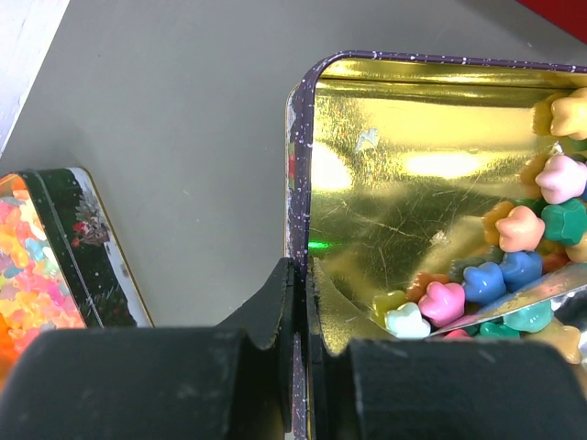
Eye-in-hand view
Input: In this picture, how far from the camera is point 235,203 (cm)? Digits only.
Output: 26.8
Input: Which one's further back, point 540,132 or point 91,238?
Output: point 91,238
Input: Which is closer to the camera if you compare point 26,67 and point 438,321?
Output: point 438,321
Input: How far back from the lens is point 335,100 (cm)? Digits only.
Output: 17.0
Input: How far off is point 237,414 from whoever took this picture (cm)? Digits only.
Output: 3.6
